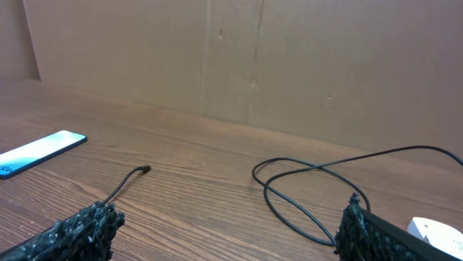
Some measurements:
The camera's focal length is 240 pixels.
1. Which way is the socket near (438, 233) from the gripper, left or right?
right
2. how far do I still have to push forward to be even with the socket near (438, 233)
156 mm
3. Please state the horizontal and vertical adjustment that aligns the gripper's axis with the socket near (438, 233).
right 277 mm, then down 185 mm
